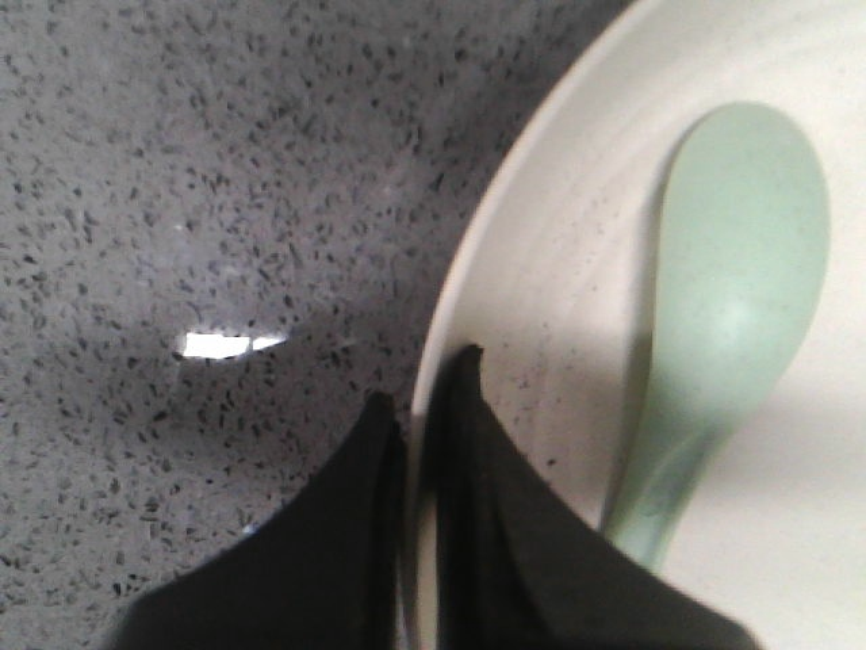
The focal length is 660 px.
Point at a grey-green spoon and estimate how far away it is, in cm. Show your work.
Position in the image: (744, 240)
Opposite edges: (655, 327), (795, 352)
Apparent span = sqrt((795 - 655)**2 + (352 - 327)**2) = 142 px
Physical span ~ 3.3 cm
Distance = focal length * physical span / apparent span = 660 * 3.3 / 142 = 15.3 cm
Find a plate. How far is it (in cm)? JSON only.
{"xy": [548, 285], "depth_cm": 14.7}
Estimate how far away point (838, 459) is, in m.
0.16
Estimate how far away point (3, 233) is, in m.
0.14
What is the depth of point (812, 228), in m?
0.15
